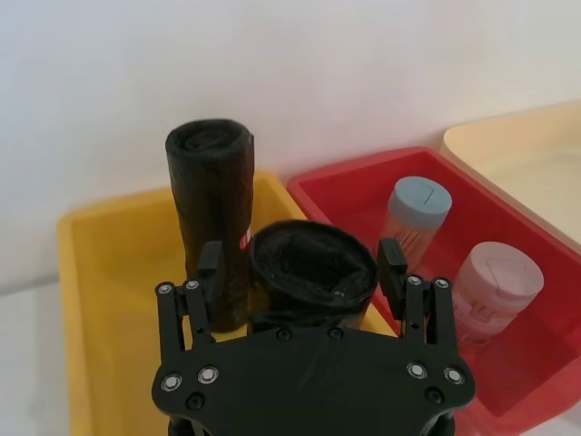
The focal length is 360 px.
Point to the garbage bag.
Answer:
[313,273]

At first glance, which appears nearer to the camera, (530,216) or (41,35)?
(41,35)

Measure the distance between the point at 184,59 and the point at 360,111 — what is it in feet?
0.593

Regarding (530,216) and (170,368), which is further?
(530,216)

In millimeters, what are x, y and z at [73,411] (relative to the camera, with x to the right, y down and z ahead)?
(-109, 97, 178)

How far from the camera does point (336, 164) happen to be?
0.380 m

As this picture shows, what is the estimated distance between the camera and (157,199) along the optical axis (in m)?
0.299

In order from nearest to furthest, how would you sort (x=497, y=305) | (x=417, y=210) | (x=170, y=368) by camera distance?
1. (x=170, y=368)
2. (x=497, y=305)
3. (x=417, y=210)

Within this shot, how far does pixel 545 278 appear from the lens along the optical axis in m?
0.313

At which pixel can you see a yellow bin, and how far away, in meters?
(92, 301), 0.260 meters

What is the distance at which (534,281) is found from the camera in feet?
0.814

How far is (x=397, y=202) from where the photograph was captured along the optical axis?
317 millimetres

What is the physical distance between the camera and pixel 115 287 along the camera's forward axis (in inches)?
11.75

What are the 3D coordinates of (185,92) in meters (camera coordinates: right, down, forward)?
(-0.076, -0.092, 0.258)

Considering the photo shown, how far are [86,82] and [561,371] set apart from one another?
0.341 m

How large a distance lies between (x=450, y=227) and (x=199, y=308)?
0.328 metres

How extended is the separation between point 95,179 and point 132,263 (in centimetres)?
8.2

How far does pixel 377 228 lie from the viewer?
1.330ft

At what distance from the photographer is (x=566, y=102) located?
52.7 cm
